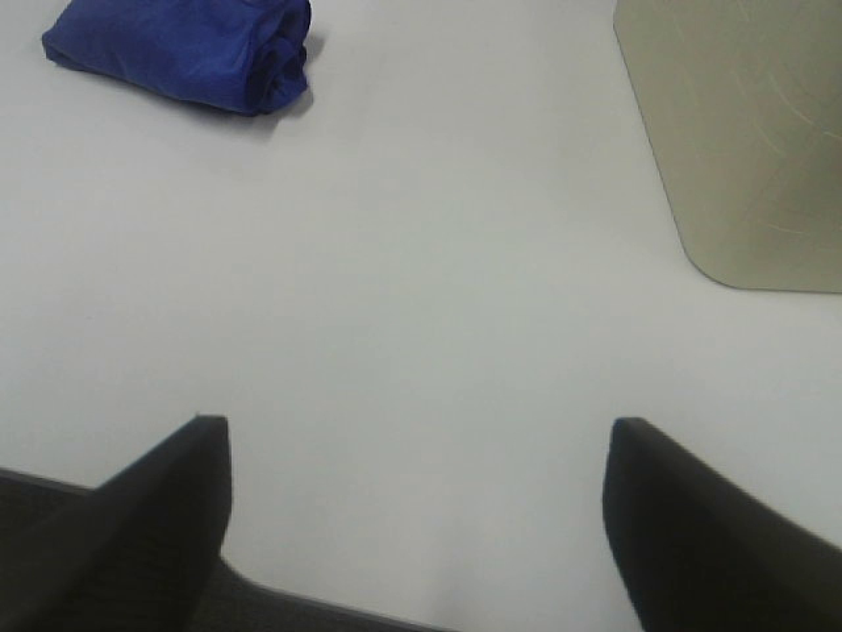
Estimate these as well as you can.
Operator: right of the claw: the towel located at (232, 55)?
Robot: No.
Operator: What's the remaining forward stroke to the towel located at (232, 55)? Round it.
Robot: Around 37 centimetres.
